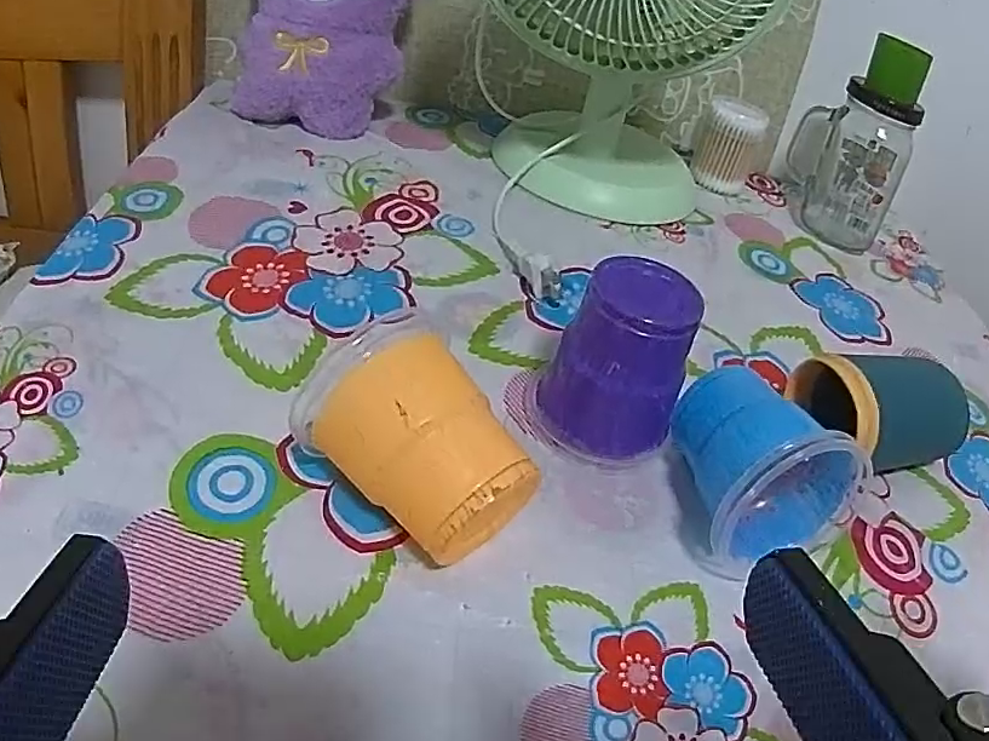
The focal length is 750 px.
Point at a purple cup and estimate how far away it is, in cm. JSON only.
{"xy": [617, 356], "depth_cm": 30.9}
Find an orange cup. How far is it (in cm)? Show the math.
Location: (425, 446)
Edge pixels: (365, 499), (473, 380)
Size in pixels = sqrt((473 - 365)^2 + (499 - 380)^2) = 161 px
Real size: about 6.1 cm
Distance = focal length * real size / size in pixels = 750 * 6.1 / 161 = 28.4 cm
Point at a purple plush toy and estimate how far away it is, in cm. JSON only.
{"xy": [323, 10], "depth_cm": 53.1}
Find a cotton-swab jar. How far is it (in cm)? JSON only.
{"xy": [732, 144], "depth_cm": 59.4}
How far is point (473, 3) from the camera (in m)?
0.616
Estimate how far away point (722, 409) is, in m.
0.307
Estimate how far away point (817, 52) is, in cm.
61.1
